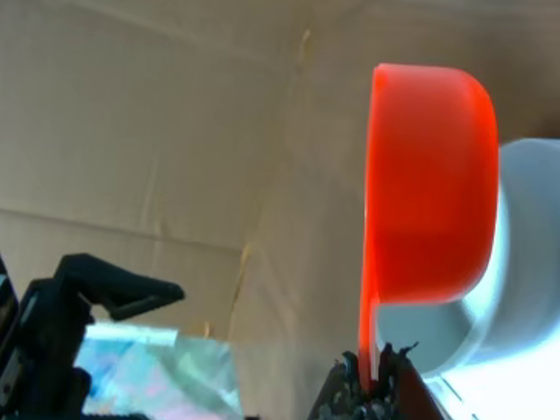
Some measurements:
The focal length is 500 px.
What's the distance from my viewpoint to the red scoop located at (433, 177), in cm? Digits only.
9.7
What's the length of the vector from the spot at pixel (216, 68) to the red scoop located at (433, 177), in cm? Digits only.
91.3
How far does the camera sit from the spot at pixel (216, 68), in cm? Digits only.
96.1
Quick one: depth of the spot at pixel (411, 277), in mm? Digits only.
98
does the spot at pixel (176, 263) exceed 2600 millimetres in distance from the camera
No.
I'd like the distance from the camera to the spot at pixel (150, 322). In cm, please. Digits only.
109.3
